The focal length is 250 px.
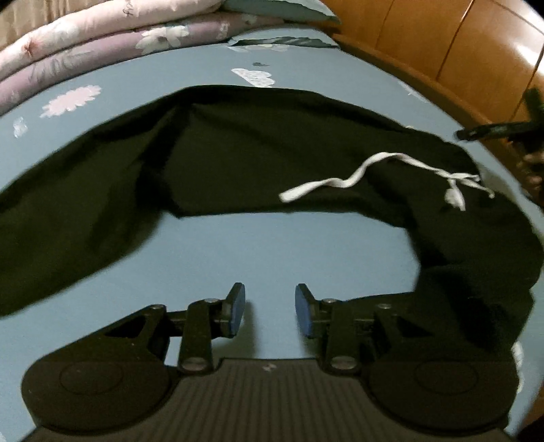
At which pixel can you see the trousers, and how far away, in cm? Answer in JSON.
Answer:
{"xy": [258, 150], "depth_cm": 27.3}

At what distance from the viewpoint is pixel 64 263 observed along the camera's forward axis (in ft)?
0.533

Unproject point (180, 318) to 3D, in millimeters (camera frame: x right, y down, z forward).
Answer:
(-36, 36, 92)

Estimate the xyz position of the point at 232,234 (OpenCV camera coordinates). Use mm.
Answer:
(-32, 5, 212)

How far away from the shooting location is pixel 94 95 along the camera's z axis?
365mm

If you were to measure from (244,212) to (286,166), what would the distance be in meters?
0.074

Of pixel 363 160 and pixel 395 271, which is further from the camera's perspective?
pixel 363 160

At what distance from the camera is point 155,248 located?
0.636 ft

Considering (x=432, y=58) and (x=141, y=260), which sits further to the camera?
(x=432, y=58)

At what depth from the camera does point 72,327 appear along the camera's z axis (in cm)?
14.0

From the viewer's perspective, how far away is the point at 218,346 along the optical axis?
15.5 cm

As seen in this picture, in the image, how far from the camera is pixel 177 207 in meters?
0.218

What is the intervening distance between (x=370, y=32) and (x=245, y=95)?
0.738 meters

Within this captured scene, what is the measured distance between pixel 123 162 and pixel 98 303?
6.12 inches

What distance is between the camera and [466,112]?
0.485 metres

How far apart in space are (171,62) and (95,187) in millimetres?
462

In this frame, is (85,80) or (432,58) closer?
(85,80)

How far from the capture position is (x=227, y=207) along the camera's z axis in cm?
22.3
